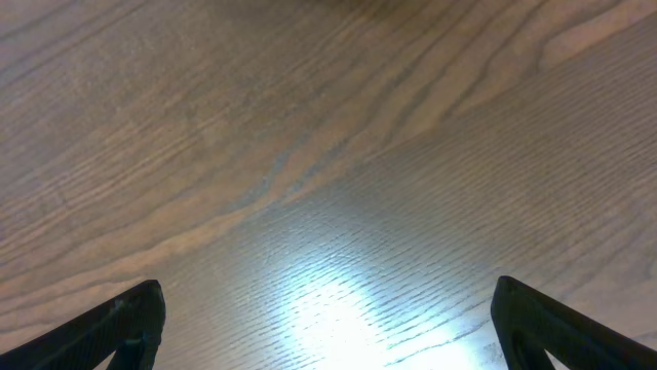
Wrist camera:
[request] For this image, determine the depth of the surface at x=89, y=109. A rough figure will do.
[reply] That's 27 centimetres.
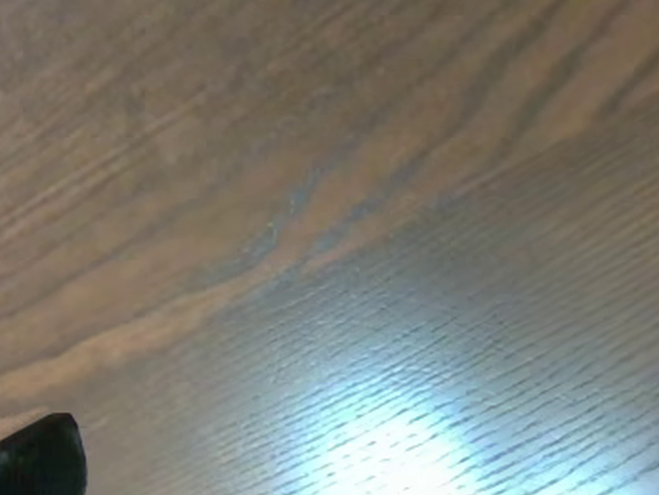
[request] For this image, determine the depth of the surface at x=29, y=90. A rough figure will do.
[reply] That's 28 centimetres.
